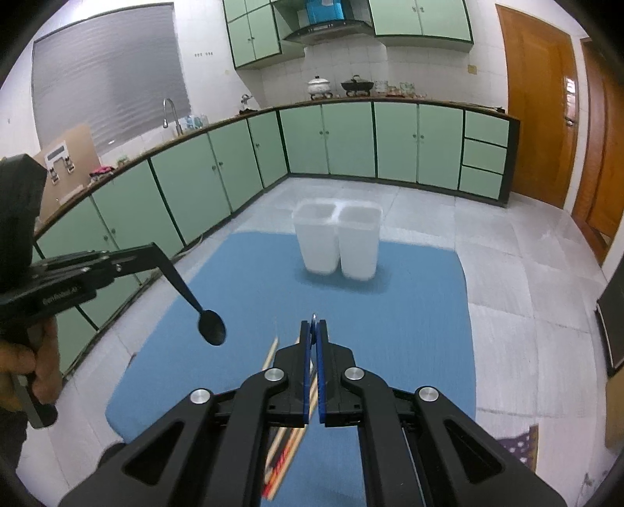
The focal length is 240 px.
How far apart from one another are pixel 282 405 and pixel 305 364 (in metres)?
0.025

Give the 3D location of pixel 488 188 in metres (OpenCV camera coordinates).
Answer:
(1.444, -0.631, 1.490)

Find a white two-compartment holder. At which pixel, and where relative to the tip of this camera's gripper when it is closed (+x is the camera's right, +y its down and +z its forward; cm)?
(338, 243), offset (4.5, -7.4, 28.3)

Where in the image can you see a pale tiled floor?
(527, 312)

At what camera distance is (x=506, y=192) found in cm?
141.1

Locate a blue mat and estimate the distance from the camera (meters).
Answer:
(410, 320), 0.359 meters

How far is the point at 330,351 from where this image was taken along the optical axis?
3.81 inches

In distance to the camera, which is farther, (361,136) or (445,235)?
(361,136)

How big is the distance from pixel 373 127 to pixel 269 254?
5.629 feet

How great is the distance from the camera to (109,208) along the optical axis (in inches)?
38.32

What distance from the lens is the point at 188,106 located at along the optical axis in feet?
5.412

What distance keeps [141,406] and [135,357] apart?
0.116 m

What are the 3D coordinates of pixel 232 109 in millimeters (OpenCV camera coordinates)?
(-859, -1688, 2081)

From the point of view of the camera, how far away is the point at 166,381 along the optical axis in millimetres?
317

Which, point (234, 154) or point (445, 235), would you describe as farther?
point (234, 154)

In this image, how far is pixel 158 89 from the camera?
1312mm

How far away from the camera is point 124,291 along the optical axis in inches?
45.91

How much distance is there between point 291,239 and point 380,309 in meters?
0.286

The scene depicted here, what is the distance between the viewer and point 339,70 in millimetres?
1856

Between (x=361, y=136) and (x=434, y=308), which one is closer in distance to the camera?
(x=434, y=308)

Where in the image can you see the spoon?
(203,312)
